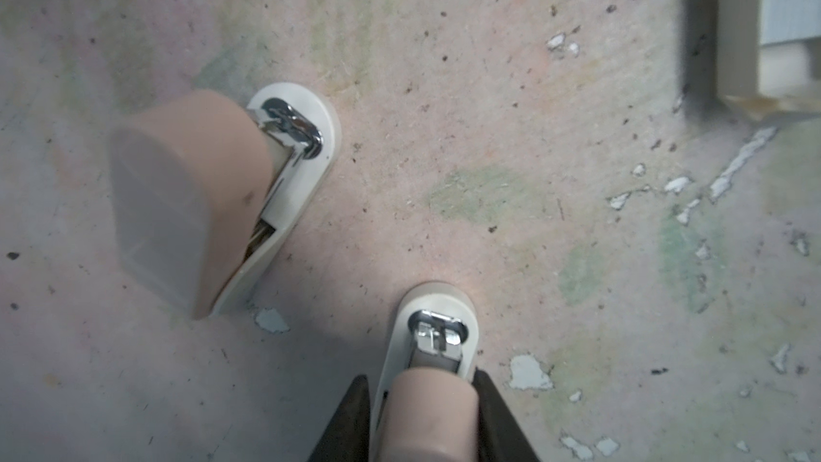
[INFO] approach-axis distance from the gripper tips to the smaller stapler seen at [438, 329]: 0.5 in
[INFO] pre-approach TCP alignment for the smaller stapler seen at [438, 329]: Right by 0.3 in / up by 0.3 in
